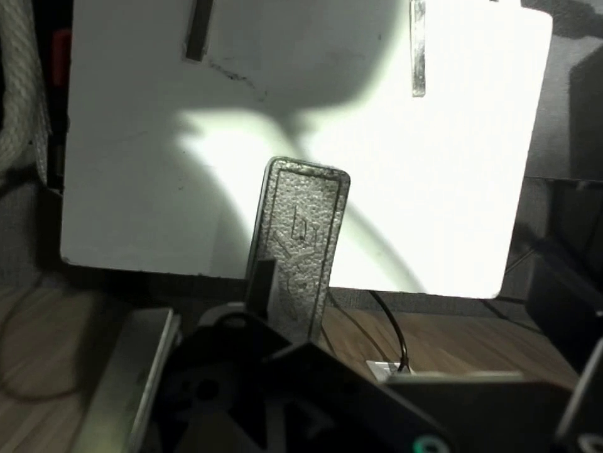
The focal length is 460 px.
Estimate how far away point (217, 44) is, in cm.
28.0
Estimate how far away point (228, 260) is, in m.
0.295
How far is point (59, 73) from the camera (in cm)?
30.1
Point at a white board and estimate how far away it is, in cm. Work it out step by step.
Pixel: (294, 92)
Edges: (69, 117), (526, 153)
Size in the image = sqrt((526 - 69)^2 + (153 - 117)^2) = 458 px
True size: about 29.4 cm
Depth = focal length * true size / size in the image = 460 * 29.4 / 458 = 29.5 cm
